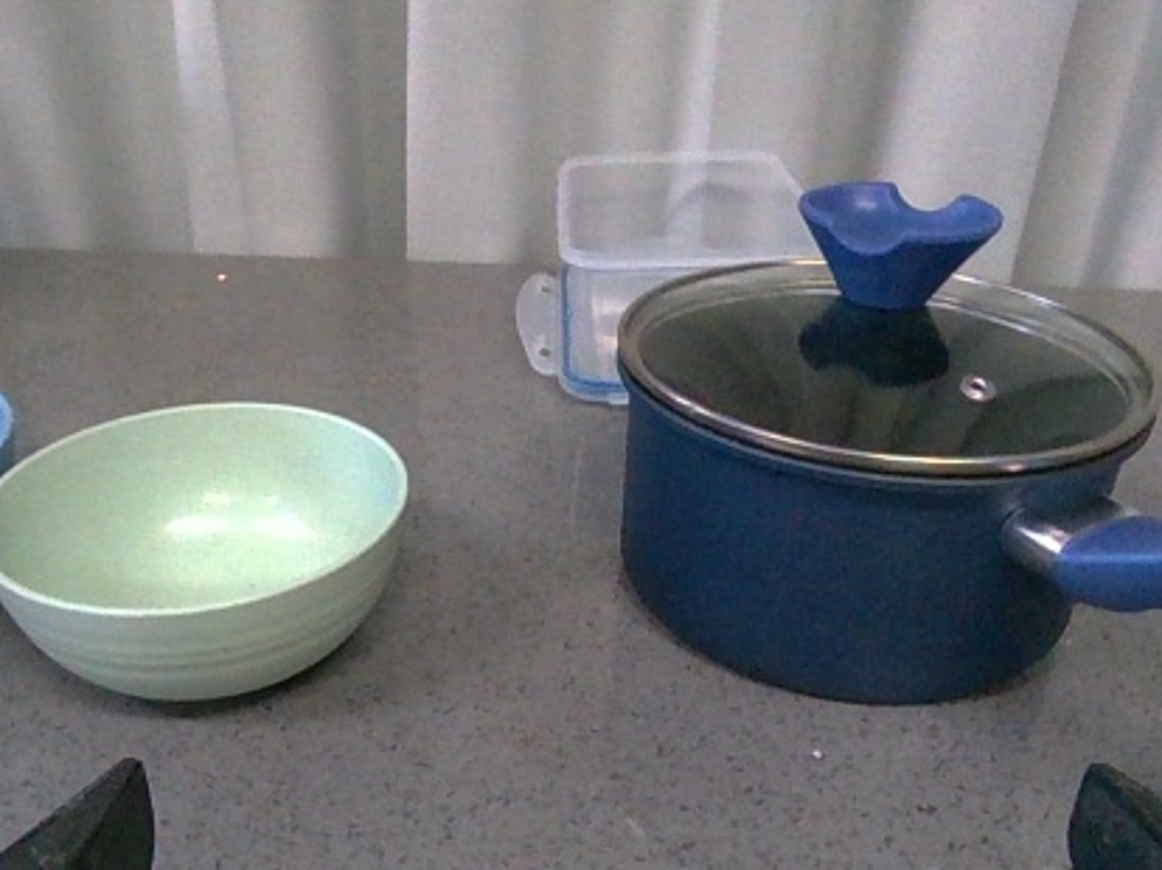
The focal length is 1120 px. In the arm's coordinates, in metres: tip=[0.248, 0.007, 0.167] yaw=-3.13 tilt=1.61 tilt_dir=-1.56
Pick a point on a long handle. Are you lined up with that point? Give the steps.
Long handle: pixel (1124, 562)
Spot straight below the gripper: below the picture
Error right in the picture ~ 0.146 m
Error up in the picture ~ 0.167 m
Picture right, in the arm's axes = (cos(yaw), sin(yaw)) = (cos(-3.13), sin(-3.13)) = (-1.000, -0.012)
Picture up, in the arm's axes = (-sin(yaw), cos(yaw)) = (0.012, -1.000)
Move = error right * picture right + error up * picture up = 0.146 * (-1.000, -0.012) + 0.167 * (0.012, -1.000) = (-0.144, -0.169) m
Target = tip + move = (0.248, 0.007) + (-0.144, -0.169) = (0.104, -0.162) m
Length of the move = sqrt((-0.144)**2 + (-0.169)**2) = 0.222 m
Lined up (within 0.02 m)? 0.222 >= 0.02, so no
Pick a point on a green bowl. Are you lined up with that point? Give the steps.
Green bowl: pixel (189, 554)
Spot straight below the gripper: below the picture
Error right in the picture ~ -0.125 m
Error up in the picture ~ 0.278 m
Picture right, in the arm's axes = (cos(yaw), sin(yaw)) = (cos(-3.13), sin(-3.13)) = (-1.000, -0.012)
Picture up, in the arm's axes = (-sin(yaw), cos(yaw)) = (0.012, -1.000)
Move = error right * picture right + error up * picture up = -0.125 * (-1.000, -0.012) + 0.278 * (0.012, -1.000) = (0.128, -0.277) m
Target = tip + move = (0.248, 0.007) + (0.128, -0.277) = (0.376, -0.270) m
Length of the move = sqrt(0.128**2 + (-0.277)**2) = 0.305 m
Lined up (within 0.02 m)? 0.305 >= 0.02, so no
